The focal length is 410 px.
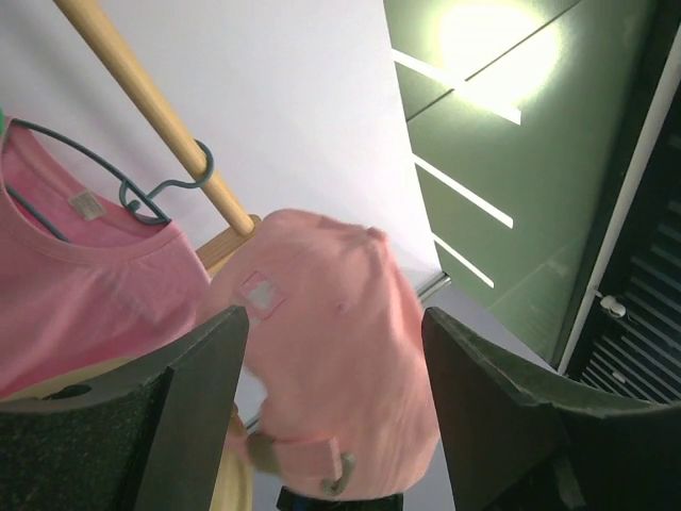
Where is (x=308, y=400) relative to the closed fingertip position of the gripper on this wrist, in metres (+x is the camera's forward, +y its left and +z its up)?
(0.077, 0.016, -0.058)

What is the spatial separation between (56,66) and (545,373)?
21.77 inches

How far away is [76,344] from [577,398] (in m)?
0.50

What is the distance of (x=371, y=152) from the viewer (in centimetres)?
77.5

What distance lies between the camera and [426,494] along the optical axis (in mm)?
892

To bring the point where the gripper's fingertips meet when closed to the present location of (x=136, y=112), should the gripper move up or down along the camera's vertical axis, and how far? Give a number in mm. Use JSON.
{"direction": "up", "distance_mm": 204}

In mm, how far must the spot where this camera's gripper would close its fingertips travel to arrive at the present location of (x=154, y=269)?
361

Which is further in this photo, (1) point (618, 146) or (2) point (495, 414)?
(1) point (618, 146)

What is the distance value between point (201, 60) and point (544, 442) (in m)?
0.58

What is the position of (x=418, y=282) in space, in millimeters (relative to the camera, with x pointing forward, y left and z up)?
(1134, -207, -59)

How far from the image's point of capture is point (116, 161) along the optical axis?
0.53 m

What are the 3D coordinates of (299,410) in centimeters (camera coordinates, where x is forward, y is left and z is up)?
(22.6, 2.4, -8.2)

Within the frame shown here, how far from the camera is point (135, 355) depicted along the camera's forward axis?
43.5 centimetres

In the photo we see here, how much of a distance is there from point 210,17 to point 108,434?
56.0 centimetres

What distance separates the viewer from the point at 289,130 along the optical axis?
2.146 ft

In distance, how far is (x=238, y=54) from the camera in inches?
21.42

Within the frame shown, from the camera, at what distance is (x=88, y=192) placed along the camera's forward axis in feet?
1.44

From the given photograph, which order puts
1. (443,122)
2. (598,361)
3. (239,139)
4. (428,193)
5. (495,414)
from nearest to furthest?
(495,414)
(239,139)
(443,122)
(428,193)
(598,361)

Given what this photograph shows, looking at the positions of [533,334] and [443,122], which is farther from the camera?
[533,334]

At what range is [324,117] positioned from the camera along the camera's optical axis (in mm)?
675

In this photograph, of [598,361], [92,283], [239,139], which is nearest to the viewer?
[92,283]

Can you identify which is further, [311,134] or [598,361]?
[598,361]

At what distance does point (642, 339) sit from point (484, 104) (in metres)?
2.16

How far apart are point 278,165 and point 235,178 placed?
0.07 m

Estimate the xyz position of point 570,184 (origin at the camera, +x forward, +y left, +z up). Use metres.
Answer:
(1.535, -0.854, 0.286)

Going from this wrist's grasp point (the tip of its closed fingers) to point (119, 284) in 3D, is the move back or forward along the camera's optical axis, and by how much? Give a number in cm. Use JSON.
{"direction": "forward", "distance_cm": 29.1}

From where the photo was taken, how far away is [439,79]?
0.89 m
